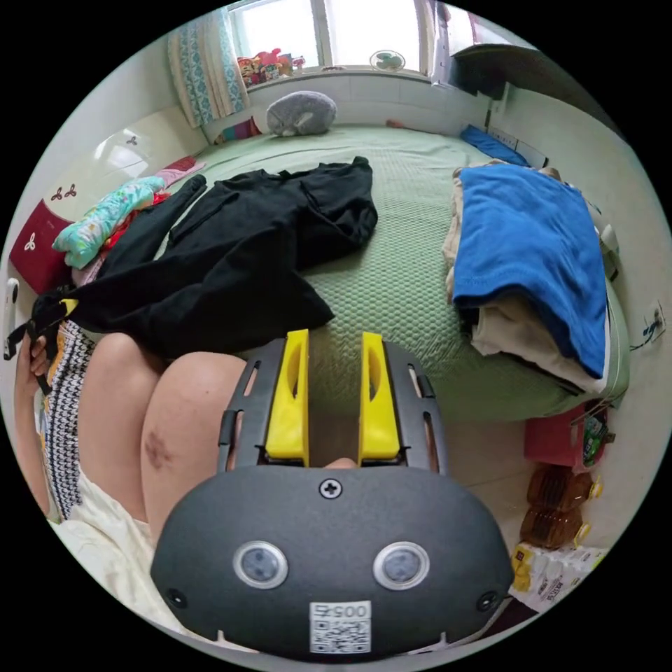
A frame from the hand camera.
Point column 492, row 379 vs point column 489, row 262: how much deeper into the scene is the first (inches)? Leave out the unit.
2.7
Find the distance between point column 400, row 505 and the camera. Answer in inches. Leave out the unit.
1.6
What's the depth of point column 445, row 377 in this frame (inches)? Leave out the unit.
7.2
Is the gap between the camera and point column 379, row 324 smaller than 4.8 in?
no
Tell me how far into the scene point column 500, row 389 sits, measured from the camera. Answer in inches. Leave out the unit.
7.0
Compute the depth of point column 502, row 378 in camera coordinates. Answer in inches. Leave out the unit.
6.8
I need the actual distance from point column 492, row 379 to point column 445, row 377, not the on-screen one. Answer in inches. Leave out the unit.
2.4
